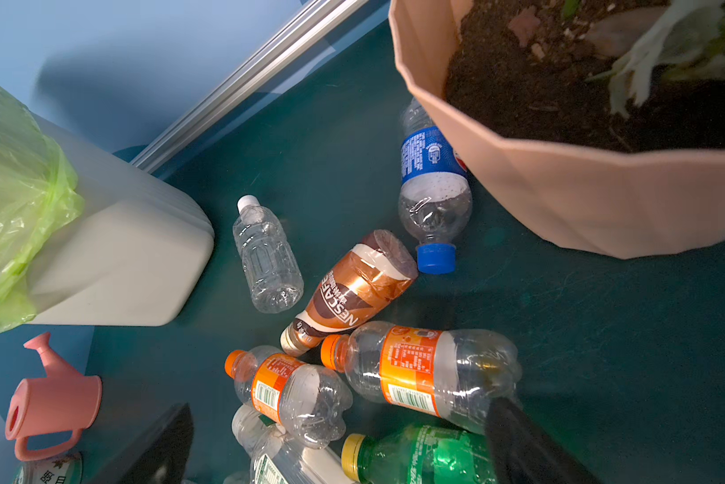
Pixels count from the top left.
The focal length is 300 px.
Keeping the white cap at (x=247, y=201) visible while masking the green bottle at (x=428, y=466), from which side of the image should a card slide in: right or left?

right

Which should a helper touch first if told to work through the objects from right to left in this photo, the green bottle at (x=428, y=466) or the white cap at (x=247, y=201)?

the green bottle

If this were one lens of a stereo pair, which would show the larger disparity between left and right images: the brown bottle at (x=375, y=272) or the white cap at (x=247, y=201)?

the brown bottle

